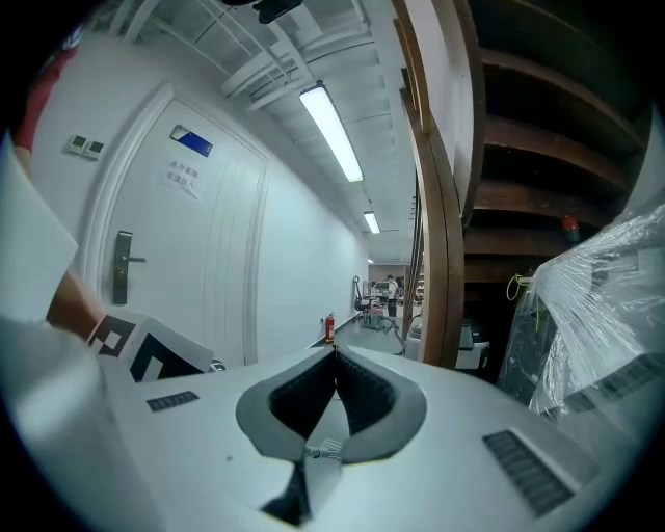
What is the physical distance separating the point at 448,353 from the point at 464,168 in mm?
865

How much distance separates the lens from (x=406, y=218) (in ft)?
12.435

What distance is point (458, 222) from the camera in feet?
2.095

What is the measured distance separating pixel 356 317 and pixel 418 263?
2722 mm

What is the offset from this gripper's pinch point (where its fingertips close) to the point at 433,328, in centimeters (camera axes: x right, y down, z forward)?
(47.8, 24.4, 54.1)

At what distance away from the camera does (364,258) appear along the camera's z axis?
4.107 meters

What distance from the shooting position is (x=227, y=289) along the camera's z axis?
1074 millimetres

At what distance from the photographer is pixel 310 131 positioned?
1572mm

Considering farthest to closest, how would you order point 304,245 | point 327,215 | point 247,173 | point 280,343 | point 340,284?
point 340,284 > point 327,215 > point 304,245 > point 280,343 > point 247,173

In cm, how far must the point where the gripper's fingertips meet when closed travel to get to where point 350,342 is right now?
287.2

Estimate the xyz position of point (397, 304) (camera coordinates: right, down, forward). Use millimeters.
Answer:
(1540, 946, 3661)

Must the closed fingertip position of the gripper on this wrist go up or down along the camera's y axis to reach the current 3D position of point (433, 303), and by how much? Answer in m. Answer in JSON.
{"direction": "down", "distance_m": 0.124}

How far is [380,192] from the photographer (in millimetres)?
2842

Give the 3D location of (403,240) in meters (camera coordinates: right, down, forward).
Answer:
(1.819, -0.693, 3.929)

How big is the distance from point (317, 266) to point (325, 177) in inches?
60.42

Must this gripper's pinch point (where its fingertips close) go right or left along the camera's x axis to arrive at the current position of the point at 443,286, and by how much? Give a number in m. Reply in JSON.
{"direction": "right", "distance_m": 0.517}

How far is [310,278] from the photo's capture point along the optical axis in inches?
84.16

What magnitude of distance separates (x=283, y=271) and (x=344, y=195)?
7.024ft

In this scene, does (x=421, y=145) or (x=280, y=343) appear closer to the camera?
(x=421, y=145)

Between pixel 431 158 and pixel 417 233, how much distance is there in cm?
94.2

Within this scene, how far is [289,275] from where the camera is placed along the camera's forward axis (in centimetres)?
175.4

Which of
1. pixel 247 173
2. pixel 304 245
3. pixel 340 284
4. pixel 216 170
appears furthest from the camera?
pixel 340 284

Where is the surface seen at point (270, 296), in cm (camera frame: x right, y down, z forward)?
(-64.3, 30.0, 148.9)

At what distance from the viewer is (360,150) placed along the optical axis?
1858mm

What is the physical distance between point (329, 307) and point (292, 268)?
1.210m

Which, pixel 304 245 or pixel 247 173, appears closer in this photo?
pixel 247 173

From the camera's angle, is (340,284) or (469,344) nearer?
(469,344)
